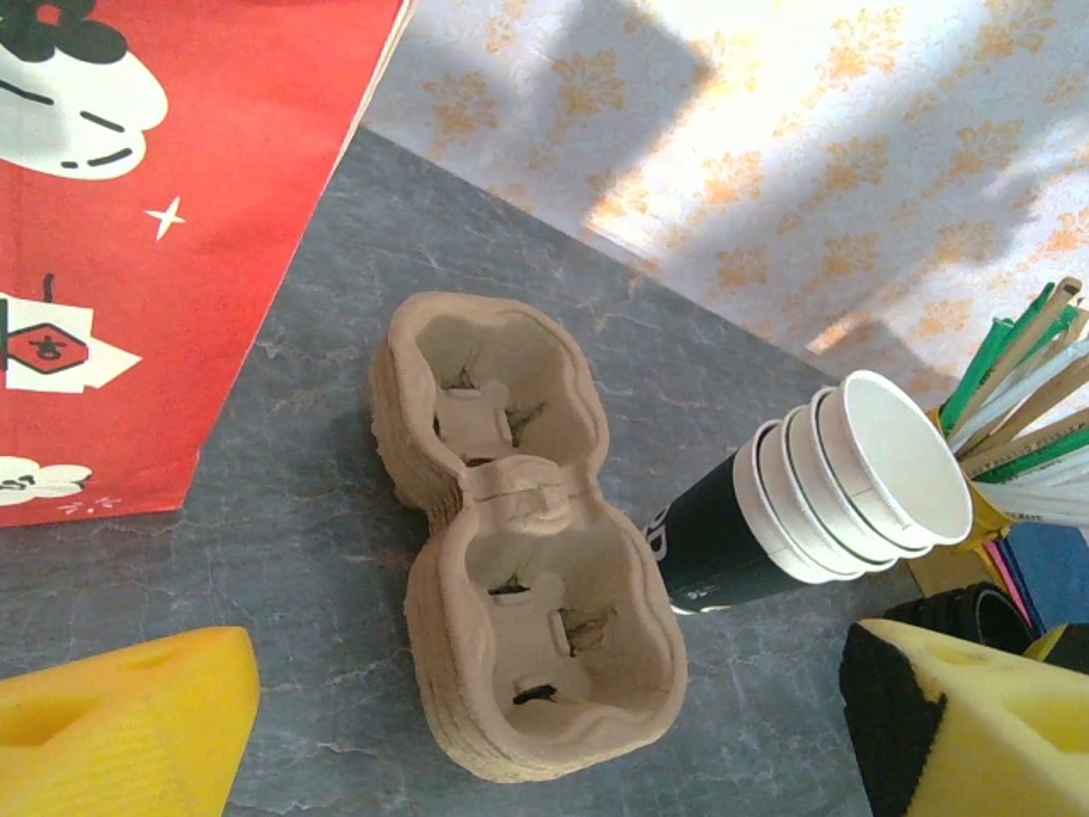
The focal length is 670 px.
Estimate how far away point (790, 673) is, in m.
0.43
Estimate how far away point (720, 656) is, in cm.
40.1
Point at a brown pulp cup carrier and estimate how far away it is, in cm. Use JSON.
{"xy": [513, 564], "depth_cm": 29.3}
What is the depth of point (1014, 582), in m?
0.50
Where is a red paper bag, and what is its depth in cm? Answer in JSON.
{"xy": [155, 256], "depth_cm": 15.0}
